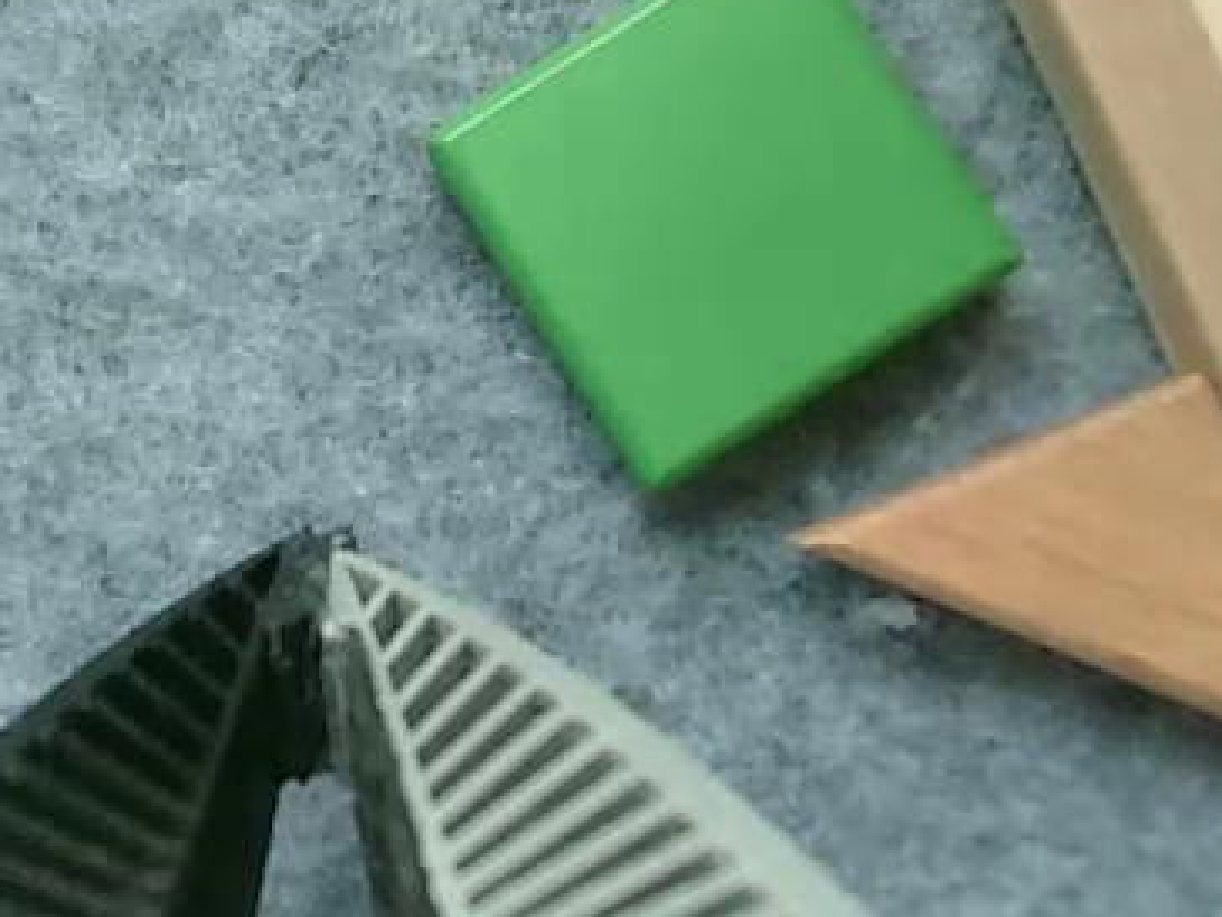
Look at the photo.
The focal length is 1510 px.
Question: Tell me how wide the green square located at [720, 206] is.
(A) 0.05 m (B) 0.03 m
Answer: (B) 0.03 m

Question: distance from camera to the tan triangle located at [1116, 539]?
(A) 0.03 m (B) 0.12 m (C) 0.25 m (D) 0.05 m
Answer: (B) 0.12 m

